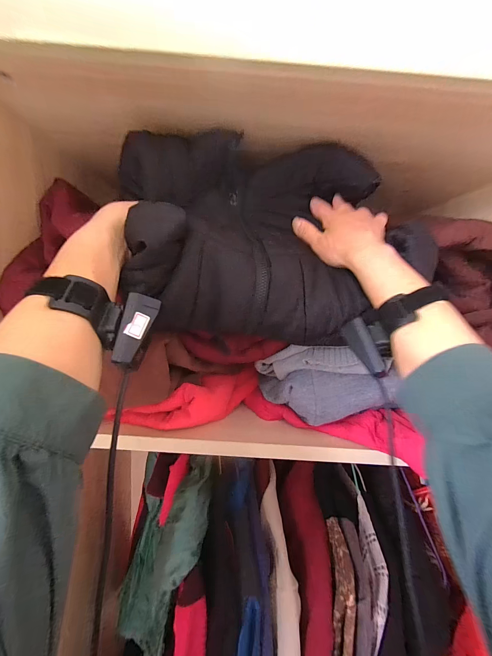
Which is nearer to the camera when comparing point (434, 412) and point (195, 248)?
point (434, 412)

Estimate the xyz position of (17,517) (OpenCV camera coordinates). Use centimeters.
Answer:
(-11.9, 9.9, 14.2)

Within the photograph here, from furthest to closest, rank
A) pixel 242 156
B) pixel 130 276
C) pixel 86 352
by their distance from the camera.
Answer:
1. pixel 242 156
2. pixel 130 276
3. pixel 86 352

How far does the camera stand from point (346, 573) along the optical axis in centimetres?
44.0

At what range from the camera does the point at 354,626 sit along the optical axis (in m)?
0.42

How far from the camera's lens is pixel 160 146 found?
331mm

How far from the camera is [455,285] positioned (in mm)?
417

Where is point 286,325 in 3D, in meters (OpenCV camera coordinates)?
(0.050, -0.003, 0.332)

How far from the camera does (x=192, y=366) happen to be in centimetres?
39.5

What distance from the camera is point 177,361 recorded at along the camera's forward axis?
1.223 feet

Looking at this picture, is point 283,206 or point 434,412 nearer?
point 434,412

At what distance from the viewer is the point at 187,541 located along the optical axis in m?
0.48

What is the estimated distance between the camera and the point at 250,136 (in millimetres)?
371

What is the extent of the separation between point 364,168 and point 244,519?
60.7 cm

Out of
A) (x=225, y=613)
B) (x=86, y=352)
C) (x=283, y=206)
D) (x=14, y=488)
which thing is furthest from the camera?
(x=225, y=613)

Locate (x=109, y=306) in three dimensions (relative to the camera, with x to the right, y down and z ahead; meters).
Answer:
(-0.125, -0.020, 0.251)

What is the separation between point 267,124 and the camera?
15.12 inches

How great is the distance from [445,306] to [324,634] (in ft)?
1.79

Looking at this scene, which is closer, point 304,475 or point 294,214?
point 294,214

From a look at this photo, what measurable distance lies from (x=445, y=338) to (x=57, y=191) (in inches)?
21.63

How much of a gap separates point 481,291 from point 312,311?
0.921 feet

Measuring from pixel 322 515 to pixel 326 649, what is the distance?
0.18 m

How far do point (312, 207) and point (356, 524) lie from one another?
0.57 meters
